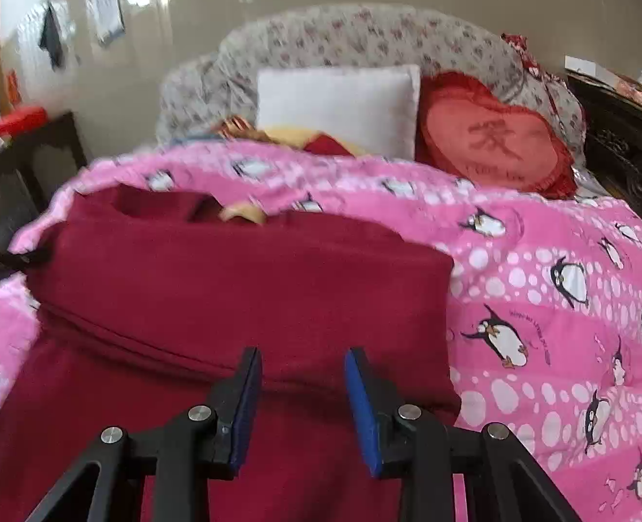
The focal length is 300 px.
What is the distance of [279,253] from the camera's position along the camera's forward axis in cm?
19.7

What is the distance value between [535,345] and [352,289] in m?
0.146

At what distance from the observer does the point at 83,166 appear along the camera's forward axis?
4.426 ft

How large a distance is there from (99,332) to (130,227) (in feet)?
0.321

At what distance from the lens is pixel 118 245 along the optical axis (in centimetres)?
21.3

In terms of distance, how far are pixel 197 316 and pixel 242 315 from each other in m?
0.031

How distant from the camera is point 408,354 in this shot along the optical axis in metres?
0.143

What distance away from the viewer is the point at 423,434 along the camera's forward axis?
0.066 metres

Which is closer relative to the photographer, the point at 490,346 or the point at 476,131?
the point at 490,346

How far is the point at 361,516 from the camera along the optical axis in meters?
0.094

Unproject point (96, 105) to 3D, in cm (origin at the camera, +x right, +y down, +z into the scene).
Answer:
(-115.6, -85.7, 109.3)

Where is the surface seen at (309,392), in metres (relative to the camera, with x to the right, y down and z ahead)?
(-0.005, 0.064, 0.136)

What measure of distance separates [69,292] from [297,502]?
0.242m

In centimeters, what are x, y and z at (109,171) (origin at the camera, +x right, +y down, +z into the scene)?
(-41.9, -19.0, 47.5)

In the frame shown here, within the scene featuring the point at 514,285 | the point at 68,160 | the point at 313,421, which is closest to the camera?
the point at 313,421

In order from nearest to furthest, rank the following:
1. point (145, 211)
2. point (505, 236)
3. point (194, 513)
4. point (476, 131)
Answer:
point (194, 513) < point (505, 236) < point (145, 211) < point (476, 131)

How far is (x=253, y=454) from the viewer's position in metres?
0.124

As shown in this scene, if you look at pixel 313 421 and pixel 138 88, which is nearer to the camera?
pixel 313 421

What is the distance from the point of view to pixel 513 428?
12.3 cm

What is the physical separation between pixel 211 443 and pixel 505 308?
21.9 centimetres

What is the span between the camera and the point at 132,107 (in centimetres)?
109.6

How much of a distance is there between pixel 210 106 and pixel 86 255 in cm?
71.2

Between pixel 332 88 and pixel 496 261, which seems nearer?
pixel 496 261
